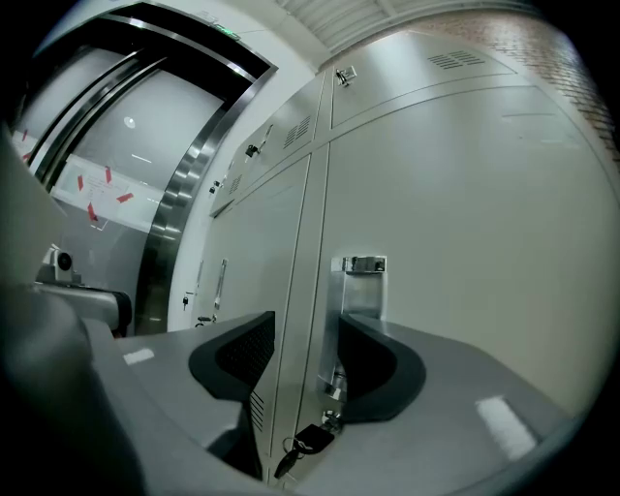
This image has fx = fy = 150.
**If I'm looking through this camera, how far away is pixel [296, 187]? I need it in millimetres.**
Its depth is about 183 mm.

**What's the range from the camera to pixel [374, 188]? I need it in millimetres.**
The camera is 106 mm from pixel [374, 188].

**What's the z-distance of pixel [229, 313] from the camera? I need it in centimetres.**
21.5 cm.

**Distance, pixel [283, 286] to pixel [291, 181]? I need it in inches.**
About 5.6 in, straight-line.

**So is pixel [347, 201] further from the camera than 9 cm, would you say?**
Yes.

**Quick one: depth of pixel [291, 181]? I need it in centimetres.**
That's 19.8 cm.

